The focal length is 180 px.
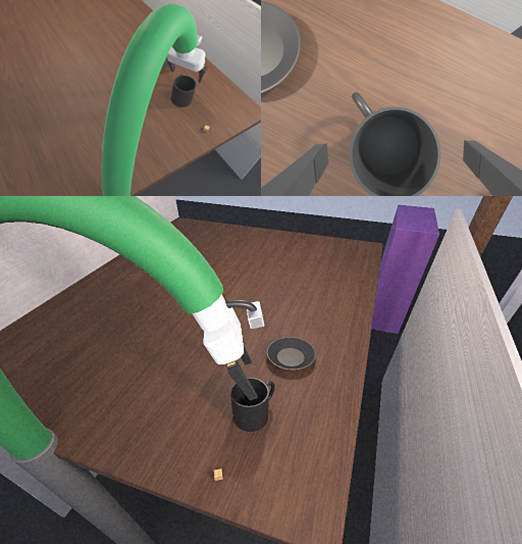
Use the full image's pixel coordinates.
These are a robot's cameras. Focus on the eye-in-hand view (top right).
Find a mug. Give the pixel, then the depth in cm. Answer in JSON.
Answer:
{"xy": [393, 151], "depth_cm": 26.6}

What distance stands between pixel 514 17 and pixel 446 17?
42.5 cm

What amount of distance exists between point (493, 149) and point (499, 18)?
20.72 inches

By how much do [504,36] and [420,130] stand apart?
0.767 ft

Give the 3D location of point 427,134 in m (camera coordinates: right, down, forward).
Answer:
(0.040, 0.041, 0.206)

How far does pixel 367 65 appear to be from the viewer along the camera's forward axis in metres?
0.29

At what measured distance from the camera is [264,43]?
0.921ft

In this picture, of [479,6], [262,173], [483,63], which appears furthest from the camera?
[479,6]

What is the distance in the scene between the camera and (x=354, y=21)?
30.2cm

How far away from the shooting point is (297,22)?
29.5 centimetres

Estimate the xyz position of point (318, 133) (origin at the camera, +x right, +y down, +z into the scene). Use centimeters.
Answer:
(-10.6, 5.2, 26.7)

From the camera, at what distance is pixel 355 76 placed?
28.6 centimetres

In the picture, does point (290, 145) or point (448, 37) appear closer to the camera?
point (290, 145)

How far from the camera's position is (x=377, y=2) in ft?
1.02

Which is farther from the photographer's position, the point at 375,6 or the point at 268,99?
the point at 375,6

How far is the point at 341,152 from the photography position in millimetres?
265

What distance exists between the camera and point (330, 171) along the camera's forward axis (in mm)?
259

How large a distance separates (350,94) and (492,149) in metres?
0.23
